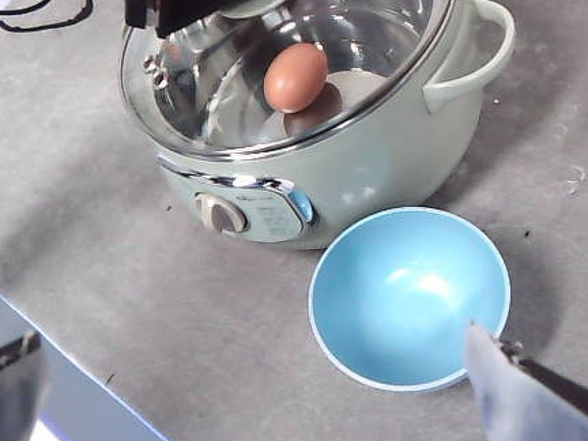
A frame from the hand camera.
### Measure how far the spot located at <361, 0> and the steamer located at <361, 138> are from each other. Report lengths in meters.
Around 0.163 meters, point to point.

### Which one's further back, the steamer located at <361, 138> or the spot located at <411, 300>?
Farther: the spot located at <411, 300>

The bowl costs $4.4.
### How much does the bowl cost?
$4.4

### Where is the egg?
Above or in the cooking pot

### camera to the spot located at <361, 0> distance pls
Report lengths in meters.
Somewhere near 0.473 meters.

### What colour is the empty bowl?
The bowl is light blue.

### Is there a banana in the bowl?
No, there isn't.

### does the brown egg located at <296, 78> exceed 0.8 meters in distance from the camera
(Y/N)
N

